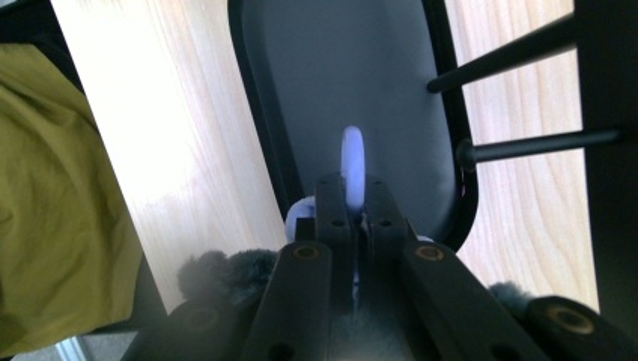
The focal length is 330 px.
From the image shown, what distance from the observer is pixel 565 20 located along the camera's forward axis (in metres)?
0.11

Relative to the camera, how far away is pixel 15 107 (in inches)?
12.76

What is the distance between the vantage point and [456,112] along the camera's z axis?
0.825 feet

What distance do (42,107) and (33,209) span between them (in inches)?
4.23

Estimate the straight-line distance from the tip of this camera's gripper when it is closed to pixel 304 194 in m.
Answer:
0.17

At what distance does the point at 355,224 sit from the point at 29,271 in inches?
16.39

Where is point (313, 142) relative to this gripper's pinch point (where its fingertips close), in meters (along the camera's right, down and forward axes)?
(-0.013, -0.039, 0.165)

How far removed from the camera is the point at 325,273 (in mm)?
64

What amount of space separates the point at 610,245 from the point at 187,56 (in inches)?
11.44

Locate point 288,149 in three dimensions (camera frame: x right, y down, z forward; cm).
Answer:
(-2.6, -2.6, 28.0)

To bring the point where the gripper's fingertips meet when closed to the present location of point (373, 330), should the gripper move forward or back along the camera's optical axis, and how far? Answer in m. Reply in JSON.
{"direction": "back", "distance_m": 0.035}

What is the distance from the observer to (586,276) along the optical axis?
0.943 feet

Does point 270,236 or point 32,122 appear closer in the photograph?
point 270,236

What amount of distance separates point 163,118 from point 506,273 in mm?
332

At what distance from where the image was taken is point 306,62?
26.6 centimetres

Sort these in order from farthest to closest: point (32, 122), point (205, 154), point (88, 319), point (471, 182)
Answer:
1. point (88, 319)
2. point (32, 122)
3. point (205, 154)
4. point (471, 182)

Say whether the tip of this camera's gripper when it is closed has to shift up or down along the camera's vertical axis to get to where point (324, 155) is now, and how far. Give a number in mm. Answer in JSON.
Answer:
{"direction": "up", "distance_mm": 27}

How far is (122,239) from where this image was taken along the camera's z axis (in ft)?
1.20

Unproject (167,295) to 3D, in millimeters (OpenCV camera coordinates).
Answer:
(-146, 112, 316)

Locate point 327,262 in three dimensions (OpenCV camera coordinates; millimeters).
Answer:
(2, 17, 68)

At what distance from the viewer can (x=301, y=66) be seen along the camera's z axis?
10.50 inches

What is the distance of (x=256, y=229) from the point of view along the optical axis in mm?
296

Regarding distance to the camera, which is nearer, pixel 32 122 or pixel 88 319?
pixel 32 122

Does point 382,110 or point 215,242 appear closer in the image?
point 382,110

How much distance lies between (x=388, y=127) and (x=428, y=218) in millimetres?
86

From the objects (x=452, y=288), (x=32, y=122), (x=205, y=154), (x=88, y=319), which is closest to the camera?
(x=452, y=288)

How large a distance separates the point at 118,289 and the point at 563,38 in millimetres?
454
